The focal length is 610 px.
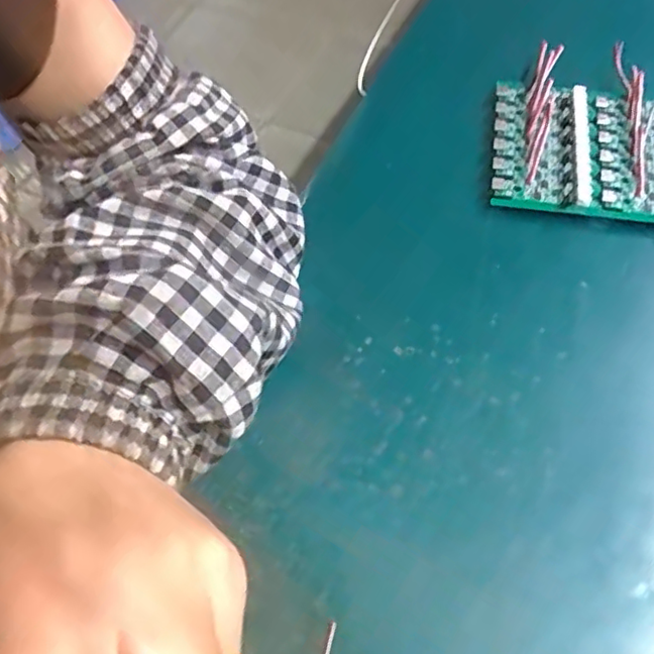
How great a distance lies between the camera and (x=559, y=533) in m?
0.255

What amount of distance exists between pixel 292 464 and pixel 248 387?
0.065 metres

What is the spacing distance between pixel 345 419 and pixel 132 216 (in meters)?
0.130

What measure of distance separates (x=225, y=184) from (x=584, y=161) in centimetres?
21.0

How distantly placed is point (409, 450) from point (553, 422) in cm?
7.2

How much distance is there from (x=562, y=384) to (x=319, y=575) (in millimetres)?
151

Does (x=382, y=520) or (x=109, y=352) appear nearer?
(x=109, y=352)

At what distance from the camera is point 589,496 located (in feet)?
0.863

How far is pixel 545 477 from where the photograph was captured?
270mm

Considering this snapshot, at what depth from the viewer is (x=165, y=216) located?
274mm

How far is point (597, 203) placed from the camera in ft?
1.116

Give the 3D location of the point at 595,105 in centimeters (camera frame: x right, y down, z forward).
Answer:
(16.7, -13.7, 37.3)

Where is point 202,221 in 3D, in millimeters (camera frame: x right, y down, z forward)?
(-54, -46, 279)

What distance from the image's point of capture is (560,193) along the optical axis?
34.2 centimetres

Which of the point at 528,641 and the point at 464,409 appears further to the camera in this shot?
the point at 464,409

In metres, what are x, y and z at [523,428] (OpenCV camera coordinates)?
(0.095, 0.049, 0.284)

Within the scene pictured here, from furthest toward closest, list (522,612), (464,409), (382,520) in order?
(464,409), (382,520), (522,612)

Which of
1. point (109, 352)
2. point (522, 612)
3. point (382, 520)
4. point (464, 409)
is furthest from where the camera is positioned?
point (464, 409)

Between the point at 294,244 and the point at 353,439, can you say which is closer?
the point at 353,439

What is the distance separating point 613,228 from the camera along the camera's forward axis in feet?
1.107

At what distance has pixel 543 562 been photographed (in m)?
0.248

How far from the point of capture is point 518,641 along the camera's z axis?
0.233 metres
